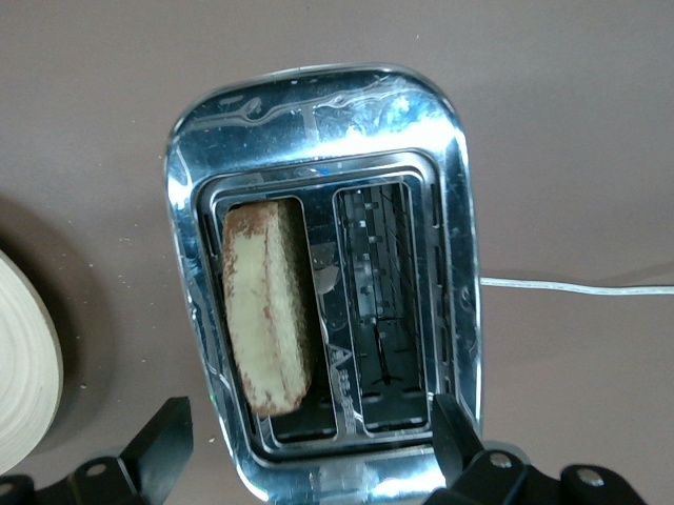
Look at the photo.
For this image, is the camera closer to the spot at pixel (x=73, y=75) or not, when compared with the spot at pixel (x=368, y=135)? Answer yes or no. No.
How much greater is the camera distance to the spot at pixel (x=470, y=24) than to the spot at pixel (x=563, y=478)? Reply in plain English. Along the optical axis, the spot at pixel (x=470, y=24) is offset behind the spot at pixel (x=563, y=478) by 0.239 m.
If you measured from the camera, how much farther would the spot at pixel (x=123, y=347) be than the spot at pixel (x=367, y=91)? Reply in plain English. The spot at pixel (x=123, y=347) is more remote from the camera than the spot at pixel (x=367, y=91) by 0.228 m.
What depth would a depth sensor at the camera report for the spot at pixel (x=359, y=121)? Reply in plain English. Looking through the camera, the spot at pixel (x=359, y=121) is about 0.184 m away.
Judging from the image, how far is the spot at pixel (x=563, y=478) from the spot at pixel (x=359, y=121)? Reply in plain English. The vector from the spot at pixel (x=563, y=478) to the spot at pixel (x=359, y=121) has a length of 0.150 m.
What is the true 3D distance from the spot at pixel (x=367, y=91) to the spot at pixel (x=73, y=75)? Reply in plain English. As the crow flies, the spot at pixel (x=367, y=91) to the spot at pixel (x=73, y=75) is 0.301 m.
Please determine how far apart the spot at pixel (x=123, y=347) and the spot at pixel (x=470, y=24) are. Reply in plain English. The direct distance between the spot at pixel (x=123, y=347) and the spot at pixel (x=470, y=24) works out to 0.442 m.
